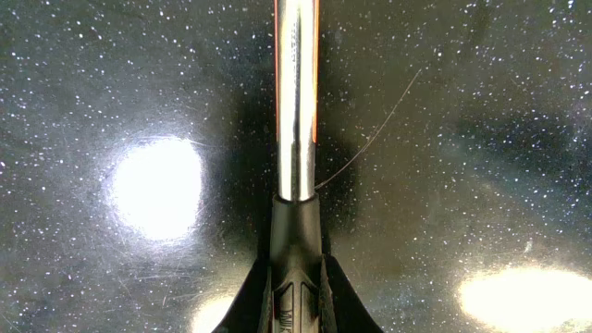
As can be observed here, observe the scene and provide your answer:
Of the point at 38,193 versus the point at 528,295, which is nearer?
the point at 38,193

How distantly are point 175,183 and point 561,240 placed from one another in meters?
0.15

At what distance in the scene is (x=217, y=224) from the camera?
10.0 centimetres

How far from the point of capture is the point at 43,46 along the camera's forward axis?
80mm

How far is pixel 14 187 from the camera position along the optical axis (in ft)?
0.30

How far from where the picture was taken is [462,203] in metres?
0.11

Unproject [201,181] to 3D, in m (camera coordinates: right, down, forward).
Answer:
(-0.030, 0.004, 0.095)

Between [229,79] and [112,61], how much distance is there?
1.26 inches

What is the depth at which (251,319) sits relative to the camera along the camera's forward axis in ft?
0.22

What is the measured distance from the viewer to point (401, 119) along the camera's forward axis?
97 millimetres

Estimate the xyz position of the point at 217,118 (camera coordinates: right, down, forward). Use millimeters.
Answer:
(-23, -15, 89)

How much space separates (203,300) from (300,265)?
45 millimetres

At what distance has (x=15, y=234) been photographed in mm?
97

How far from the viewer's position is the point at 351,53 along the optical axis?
8.9 centimetres

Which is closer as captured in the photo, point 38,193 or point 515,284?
point 38,193

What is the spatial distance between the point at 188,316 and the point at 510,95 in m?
0.14

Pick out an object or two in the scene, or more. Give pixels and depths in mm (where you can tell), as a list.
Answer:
- chrome shaft (296, 92)
- black rubber grip (296, 264): 90 mm
